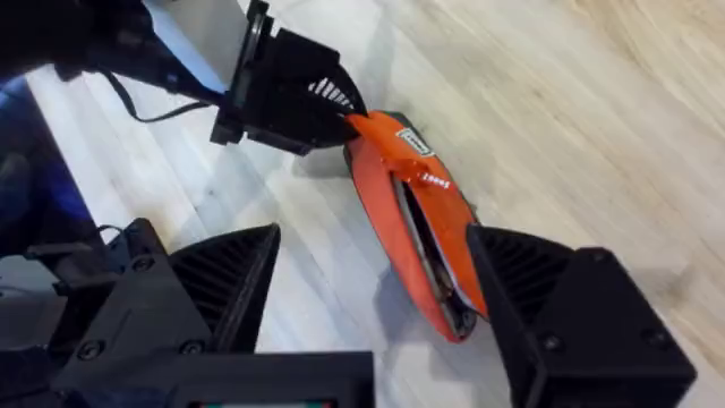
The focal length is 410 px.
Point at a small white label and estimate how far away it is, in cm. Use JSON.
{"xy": [406, 134], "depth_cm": 38.9}
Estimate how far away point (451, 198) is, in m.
0.346
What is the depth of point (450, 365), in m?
0.389
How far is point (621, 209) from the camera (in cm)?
36.9
